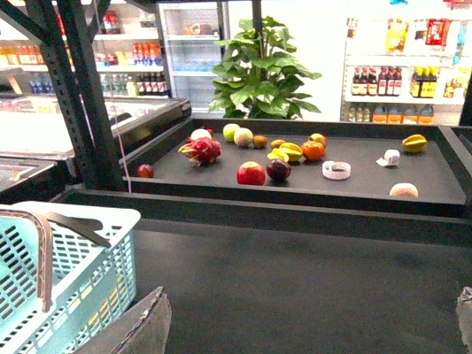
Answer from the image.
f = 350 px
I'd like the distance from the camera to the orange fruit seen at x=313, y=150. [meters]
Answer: 1.31 m.
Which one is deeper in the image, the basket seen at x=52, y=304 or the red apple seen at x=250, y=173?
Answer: Probably the red apple.
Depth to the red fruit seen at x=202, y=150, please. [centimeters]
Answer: Approximately 127 cm.
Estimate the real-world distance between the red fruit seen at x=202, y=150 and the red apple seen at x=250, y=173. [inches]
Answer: It's about 10 in.
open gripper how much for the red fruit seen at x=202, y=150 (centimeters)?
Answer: Looks like 10 cm.
